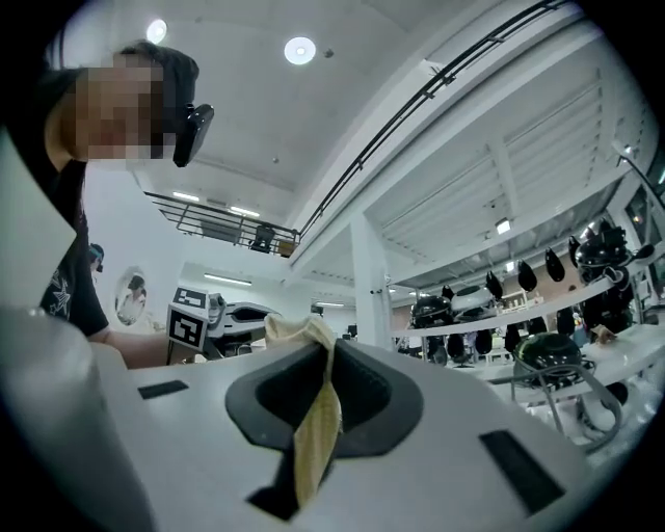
What's the range from the camera to pixel (445, 283), in m? Digits only.
Answer:
1.38
which is nearer, pixel (195, 230) or pixel (248, 326)
Answer:
pixel (248, 326)
How far is pixel (261, 221) to pixel (215, 261), in m? Digits only.
Answer:
1.52
camera to pixel (433, 348) distance pls
Answer in m. Digits only.
Answer:
1.30
Estimate depth: pixel (215, 261). Answer in m. Digits only.
Answer:
3.30
Work out how far pixel (261, 221) is from the camera's viewpoint. Answer in m. Digits only.
Answer:
3.86
